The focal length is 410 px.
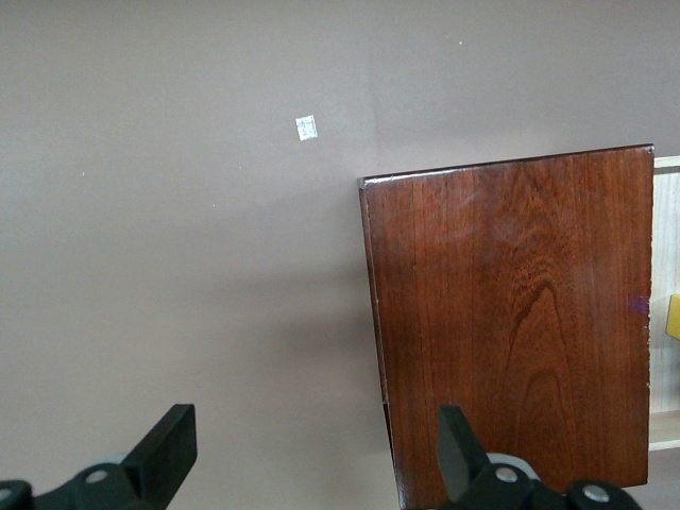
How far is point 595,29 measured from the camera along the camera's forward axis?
0.530 m

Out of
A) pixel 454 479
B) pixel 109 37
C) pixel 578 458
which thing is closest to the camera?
pixel 454 479

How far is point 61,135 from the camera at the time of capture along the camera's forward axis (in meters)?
0.549

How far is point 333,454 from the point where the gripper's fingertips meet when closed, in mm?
531

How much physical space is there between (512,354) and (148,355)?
503 millimetres

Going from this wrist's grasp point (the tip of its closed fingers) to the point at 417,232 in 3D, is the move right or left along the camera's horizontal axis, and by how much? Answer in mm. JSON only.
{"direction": "right", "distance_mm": 75}

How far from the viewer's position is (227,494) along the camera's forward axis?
2.134 ft

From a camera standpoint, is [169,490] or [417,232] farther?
[417,232]

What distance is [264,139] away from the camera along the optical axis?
1.811 feet

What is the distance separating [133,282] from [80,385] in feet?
0.611

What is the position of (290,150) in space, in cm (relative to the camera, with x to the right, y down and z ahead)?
(-7.1, -14.7, 55.5)

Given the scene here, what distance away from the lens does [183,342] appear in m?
0.604

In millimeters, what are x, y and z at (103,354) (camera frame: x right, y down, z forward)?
(-356, 141, 607)

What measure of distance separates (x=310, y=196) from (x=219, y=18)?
0.832ft

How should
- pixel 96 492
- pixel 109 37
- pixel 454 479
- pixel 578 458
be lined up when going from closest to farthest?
pixel 96 492 → pixel 454 479 → pixel 578 458 → pixel 109 37

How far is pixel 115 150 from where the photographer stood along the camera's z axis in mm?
553

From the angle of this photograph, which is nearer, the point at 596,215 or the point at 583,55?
the point at 596,215

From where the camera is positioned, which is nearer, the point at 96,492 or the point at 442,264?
the point at 96,492

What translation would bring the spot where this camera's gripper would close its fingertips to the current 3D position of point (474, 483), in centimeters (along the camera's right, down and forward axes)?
(4.3, -0.6, -6.2)

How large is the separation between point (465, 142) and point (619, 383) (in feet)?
1.103

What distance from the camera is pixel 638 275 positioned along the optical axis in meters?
0.376

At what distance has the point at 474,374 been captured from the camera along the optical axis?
15.43 inches

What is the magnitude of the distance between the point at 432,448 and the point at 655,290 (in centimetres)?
32.5

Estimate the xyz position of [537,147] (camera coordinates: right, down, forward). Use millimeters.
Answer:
(263, -153, 557)

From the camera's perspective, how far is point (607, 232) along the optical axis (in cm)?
36.8

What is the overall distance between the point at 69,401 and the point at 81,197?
31.1 centimetres

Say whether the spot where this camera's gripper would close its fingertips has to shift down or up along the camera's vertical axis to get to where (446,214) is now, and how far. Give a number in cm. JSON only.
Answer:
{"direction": "up", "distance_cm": 10.2}
